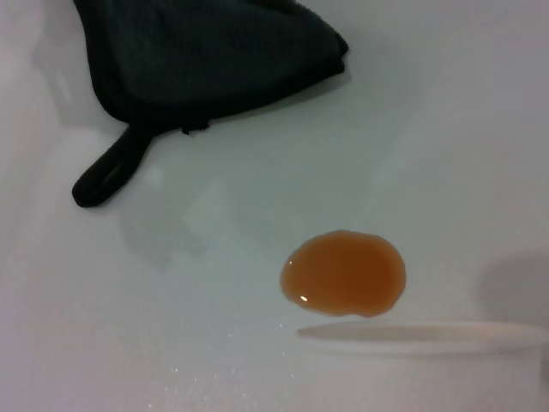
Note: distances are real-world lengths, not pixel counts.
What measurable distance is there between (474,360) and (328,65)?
0.136 meters

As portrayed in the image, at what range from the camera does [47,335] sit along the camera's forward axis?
0.230 m

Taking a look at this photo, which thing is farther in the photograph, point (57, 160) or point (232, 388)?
point (57, 160)

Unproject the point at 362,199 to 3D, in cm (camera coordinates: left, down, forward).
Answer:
(-3.6, -0.3, 22.5)

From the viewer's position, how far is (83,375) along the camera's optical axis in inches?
8.78

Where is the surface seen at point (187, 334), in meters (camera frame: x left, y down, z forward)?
(0.039, 0.054, 0.221)

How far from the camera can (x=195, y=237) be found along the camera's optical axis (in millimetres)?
231

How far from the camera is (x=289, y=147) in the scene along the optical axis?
23.5 centimetres

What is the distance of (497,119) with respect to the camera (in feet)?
0.739

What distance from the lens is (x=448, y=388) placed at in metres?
0.202

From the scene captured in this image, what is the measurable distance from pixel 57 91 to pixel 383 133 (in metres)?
0.161

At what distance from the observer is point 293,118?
0.238 meters

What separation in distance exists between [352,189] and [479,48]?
0.281ft

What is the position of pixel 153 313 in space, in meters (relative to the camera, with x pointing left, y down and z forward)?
(0.055, 0.046, 0.225)

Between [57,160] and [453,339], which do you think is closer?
[453,339]

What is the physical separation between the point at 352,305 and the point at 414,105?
9.3 centimetres

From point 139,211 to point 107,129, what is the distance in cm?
4.5

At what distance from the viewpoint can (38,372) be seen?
0.226 metres

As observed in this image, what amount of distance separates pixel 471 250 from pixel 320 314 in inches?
2.64

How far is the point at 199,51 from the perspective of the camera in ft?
0.780

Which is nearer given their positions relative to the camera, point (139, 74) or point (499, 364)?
point (499, 364)
